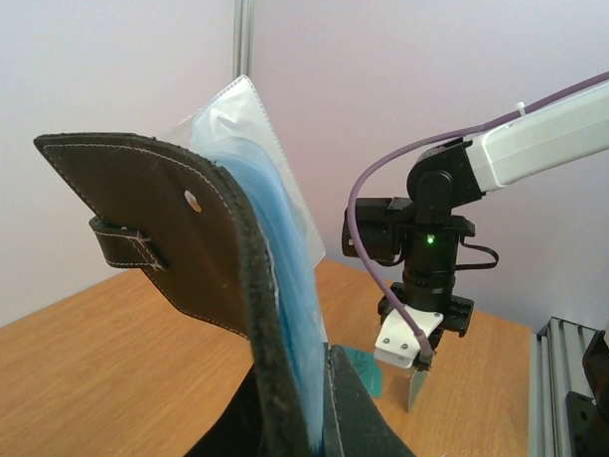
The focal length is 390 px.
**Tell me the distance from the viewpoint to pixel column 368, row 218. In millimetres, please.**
Approximately 441 millimetres.

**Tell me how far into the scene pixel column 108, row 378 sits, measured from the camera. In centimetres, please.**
I'd estimate 50.0 centimetres.

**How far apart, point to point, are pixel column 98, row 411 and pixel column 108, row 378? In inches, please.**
Close to 2.1 inches.

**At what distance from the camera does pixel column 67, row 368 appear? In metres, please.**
The depth is 0.508 metres.

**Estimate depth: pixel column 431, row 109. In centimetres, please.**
Approximately 71.6 centimetres.

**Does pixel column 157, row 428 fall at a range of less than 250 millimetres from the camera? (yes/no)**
No

